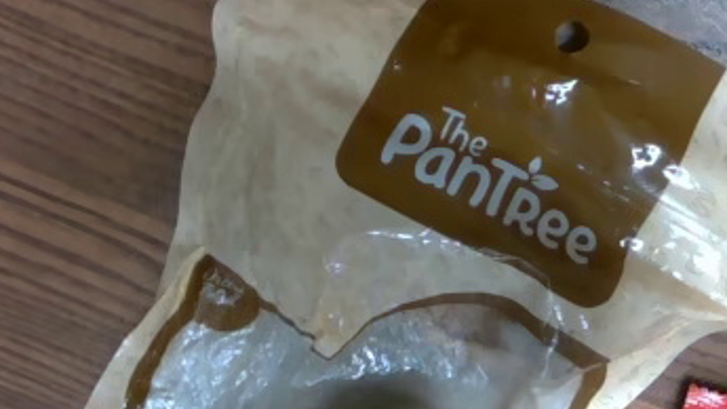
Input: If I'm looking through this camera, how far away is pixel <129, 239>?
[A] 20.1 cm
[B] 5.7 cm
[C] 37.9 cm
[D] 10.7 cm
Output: A
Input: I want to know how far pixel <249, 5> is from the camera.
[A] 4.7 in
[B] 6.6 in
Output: B
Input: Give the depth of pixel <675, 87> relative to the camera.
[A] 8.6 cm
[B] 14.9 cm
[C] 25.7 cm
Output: B
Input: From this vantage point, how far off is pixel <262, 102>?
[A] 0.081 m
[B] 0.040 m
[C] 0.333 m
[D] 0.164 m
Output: D
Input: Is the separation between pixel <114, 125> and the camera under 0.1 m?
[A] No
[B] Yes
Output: A
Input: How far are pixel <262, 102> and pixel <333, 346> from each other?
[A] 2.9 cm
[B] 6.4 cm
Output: B
